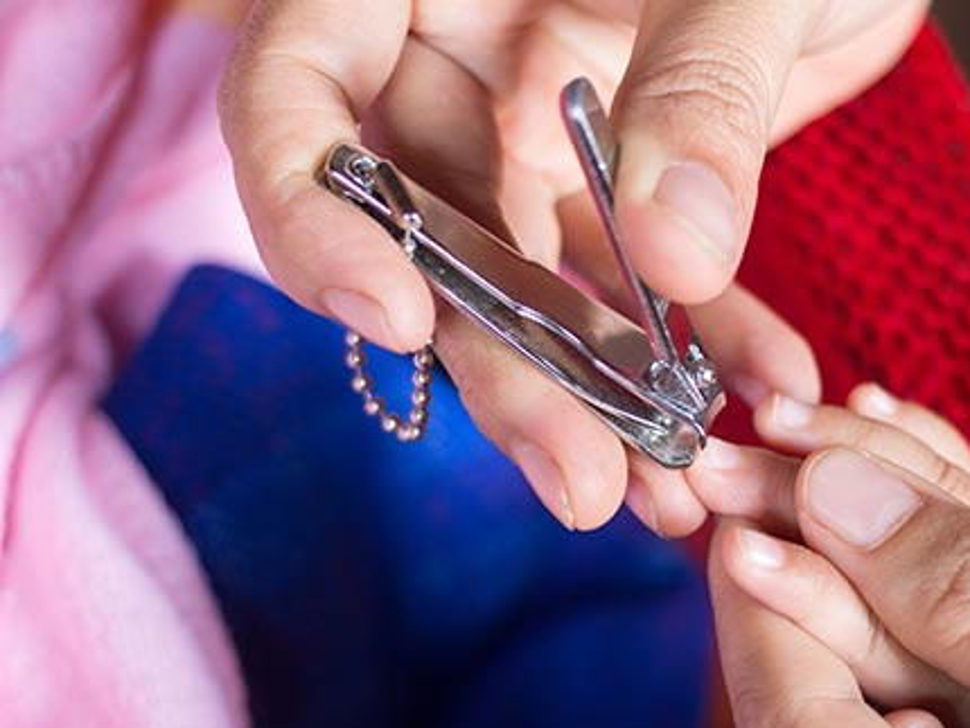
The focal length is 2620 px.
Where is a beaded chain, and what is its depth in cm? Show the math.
Pixel: (380, 406)
Edge pixels: (346, 332), (425, 433)
Span in the image = √((425 - 346)² + (433 - 332)²) = 128 px
Physical span ≈ 1.7 cm
Depth = focal length × physical span / span in the image = 2620 × 1.7 / 128 = 34.8 cm
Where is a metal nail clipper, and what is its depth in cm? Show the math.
Pixel: (544, 305)
Edge pixels: (337, 147), (707, 427)
Span in the image = √((707 - 337)² + (427 - 147)²) = 464 px
Physical span ≈ 5.5 cm
Depth = focal length × physical span / span in the image = 2620 × 5.5 / 464 = 31.1 cm
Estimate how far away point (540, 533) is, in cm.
41.7
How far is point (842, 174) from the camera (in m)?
0.41
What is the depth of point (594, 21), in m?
0.38
